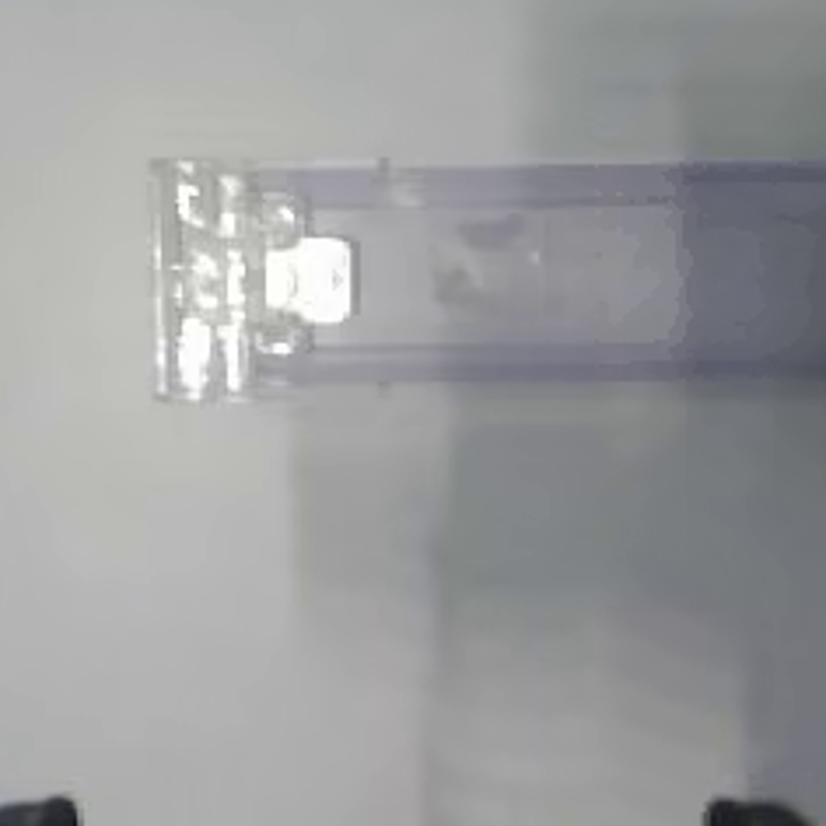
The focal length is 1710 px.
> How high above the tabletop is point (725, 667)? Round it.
0 cm
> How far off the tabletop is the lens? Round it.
27 cm
